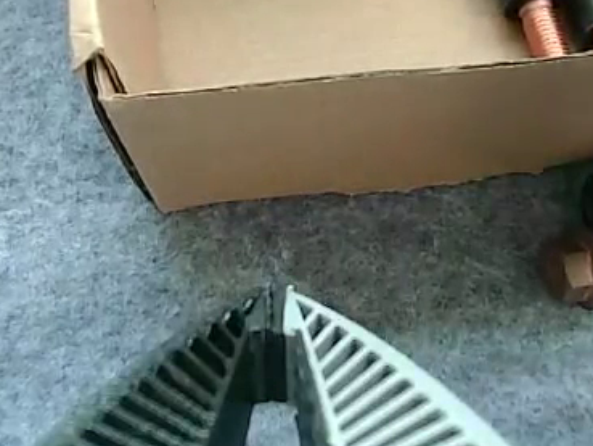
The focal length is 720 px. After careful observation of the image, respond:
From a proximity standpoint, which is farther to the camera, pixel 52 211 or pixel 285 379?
pixel 52 211

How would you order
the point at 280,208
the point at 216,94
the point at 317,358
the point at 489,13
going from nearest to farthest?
the point at 317,358
the point at 216,94
the point at 280,208
the point at 489,13

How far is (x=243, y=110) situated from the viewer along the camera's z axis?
0.451 feet

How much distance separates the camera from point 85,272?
179 mm

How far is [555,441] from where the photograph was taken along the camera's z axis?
160 mm

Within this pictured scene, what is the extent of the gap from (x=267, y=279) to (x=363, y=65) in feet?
0.219

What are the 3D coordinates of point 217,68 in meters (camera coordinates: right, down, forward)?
(-0.022, -0.043, 0.200)

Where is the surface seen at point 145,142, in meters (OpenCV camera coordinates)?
(-0.031, -0.016, 0.147)

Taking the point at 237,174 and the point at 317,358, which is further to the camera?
the point at 237,174

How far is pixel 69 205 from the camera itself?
0.187 meters

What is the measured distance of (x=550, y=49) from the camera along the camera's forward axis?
0.187 metres

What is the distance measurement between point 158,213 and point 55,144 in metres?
0.036

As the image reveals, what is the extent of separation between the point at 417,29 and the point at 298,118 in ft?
0.251

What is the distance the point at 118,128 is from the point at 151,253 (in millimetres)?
48

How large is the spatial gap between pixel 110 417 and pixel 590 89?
0.371ft

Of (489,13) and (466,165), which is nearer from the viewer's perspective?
(466,165)

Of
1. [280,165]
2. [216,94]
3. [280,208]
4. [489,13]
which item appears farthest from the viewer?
[489,13]

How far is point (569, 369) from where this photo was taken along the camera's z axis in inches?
6.54

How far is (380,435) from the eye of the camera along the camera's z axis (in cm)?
9.0

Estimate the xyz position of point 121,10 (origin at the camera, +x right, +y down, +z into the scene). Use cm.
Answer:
(-3.7, -4.5, 15.3)

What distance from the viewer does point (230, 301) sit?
17.5 cm

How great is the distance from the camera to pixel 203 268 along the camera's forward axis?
0.178 metres
